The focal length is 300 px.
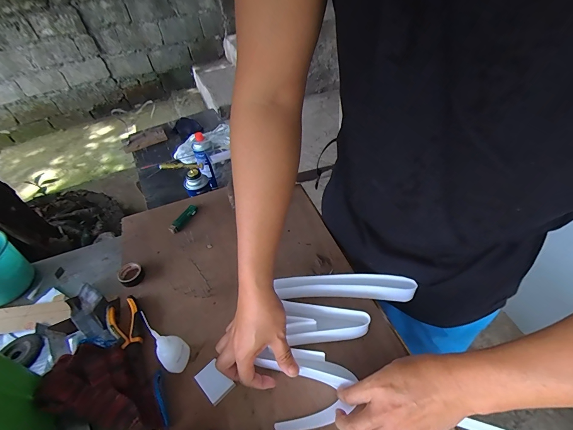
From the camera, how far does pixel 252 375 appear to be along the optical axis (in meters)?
0.411

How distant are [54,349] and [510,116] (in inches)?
26.40

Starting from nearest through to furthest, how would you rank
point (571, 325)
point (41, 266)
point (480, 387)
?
point (571, 325)
point (480, 387)
point (41, 266)

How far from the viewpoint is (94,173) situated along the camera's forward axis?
2457mm

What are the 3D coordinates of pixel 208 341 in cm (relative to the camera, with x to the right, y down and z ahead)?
(-12.6, 20.6, 48.8)

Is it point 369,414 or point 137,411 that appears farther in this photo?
point 137,411

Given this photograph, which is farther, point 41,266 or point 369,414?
point 41,266

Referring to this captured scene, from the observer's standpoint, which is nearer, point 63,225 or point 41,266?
point 41,266

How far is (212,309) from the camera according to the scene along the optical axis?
530 mm

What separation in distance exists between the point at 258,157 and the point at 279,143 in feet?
0.100

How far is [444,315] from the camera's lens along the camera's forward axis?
47.7cm

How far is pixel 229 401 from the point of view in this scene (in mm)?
429

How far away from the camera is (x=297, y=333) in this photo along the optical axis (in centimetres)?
45.5

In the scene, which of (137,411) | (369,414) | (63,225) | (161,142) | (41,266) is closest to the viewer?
(369,414)

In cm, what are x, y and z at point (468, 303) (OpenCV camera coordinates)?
(27.0, 13.2, 44.6)

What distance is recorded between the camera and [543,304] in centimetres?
82.5

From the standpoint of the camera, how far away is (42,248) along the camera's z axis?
134.7 centimetres

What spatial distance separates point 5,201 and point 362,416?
163.1 cm

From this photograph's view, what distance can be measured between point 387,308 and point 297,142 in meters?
0.347

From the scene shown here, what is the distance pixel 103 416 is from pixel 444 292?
20.33 inches

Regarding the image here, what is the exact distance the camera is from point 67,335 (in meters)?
0.505

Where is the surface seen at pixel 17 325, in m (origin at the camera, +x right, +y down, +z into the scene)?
(-0.491, 0.201, 0.548)

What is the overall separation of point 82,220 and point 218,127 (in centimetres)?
97.7
